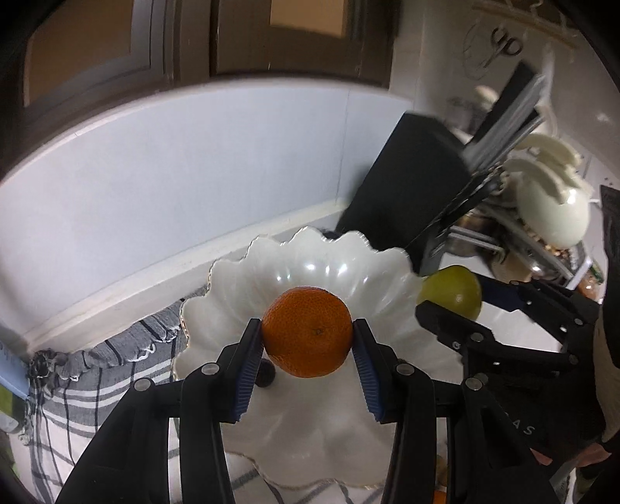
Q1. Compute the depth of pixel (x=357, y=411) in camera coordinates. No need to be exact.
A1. 8 inches.

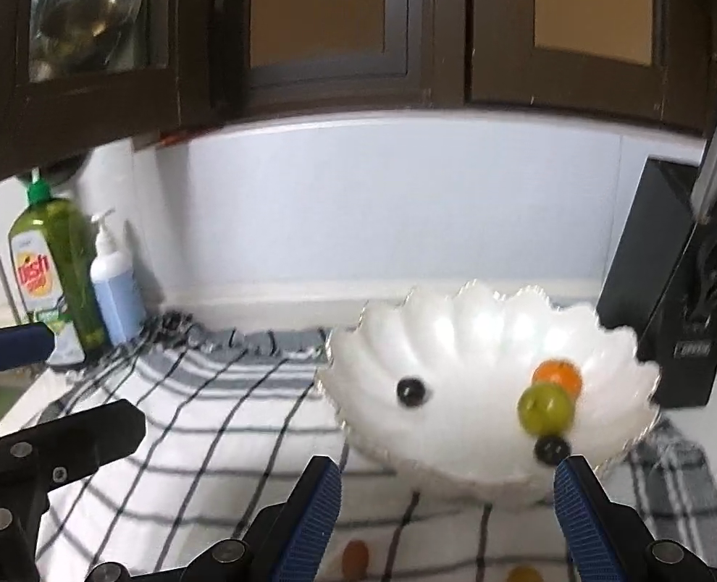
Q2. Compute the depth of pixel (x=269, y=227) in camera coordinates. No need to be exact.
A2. 21 inches.

